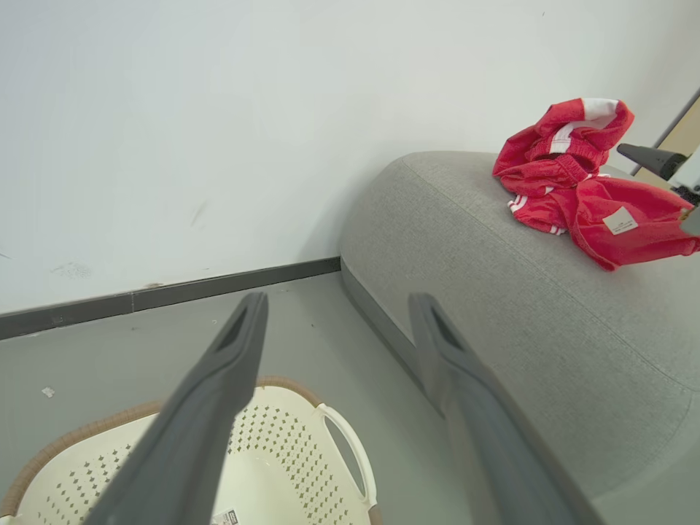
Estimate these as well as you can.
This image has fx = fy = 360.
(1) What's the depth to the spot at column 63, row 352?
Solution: 49.4 cm
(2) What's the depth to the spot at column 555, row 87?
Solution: 78.9 cm
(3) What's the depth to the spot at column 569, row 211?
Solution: 43.9 cm
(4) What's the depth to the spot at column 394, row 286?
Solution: 58.0 cm
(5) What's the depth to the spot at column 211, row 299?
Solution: 65.0 cm
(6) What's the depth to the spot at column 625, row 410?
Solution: 36.9 cm
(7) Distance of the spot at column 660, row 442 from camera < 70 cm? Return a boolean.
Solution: true
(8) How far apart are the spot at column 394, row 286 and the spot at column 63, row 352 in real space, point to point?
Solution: 49.3 cm
